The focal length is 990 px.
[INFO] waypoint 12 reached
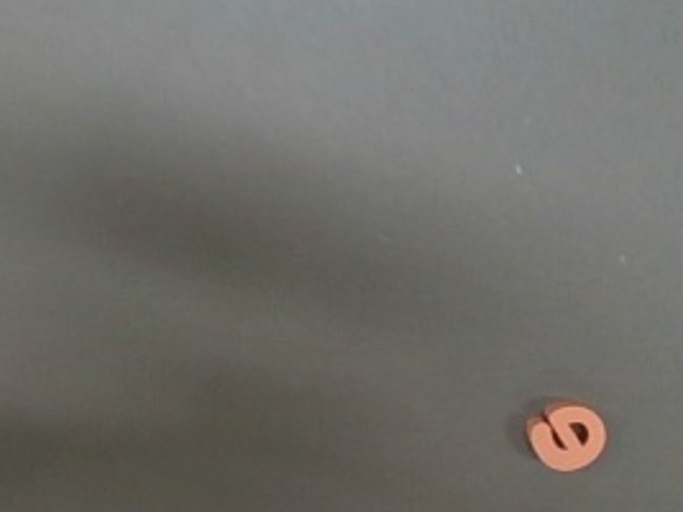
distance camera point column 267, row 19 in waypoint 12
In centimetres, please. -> 33.6 centimetres.
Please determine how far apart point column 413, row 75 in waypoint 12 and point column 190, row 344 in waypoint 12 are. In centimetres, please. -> 12.0 centimetres.
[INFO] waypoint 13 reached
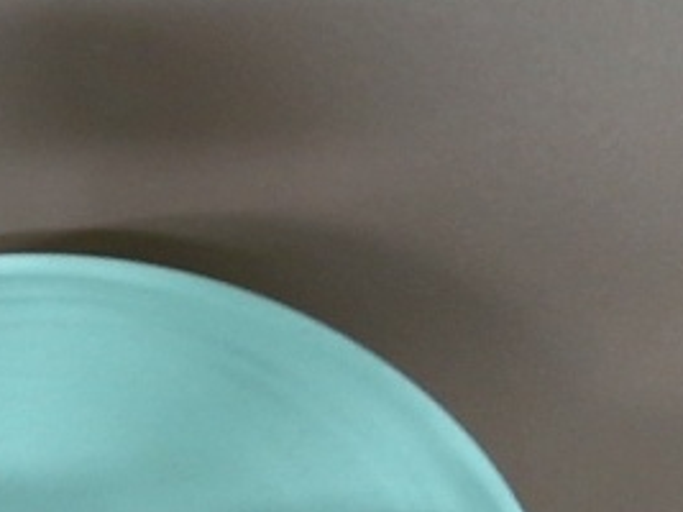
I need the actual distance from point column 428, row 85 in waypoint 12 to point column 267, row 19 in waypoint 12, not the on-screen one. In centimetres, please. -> 5.8 centimetres.
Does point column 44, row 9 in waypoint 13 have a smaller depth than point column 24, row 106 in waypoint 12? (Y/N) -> Y.
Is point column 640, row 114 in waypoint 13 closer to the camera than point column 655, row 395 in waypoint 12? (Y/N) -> Y.
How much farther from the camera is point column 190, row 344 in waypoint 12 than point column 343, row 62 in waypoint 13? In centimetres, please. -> 18.3 centimetres.
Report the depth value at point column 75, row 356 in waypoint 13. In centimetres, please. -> 17.2 centimetres.
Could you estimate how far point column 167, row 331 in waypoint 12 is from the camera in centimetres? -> 35.4 centimetres.
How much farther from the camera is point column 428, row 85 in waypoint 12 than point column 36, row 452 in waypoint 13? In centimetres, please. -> 16.7 centimetres.
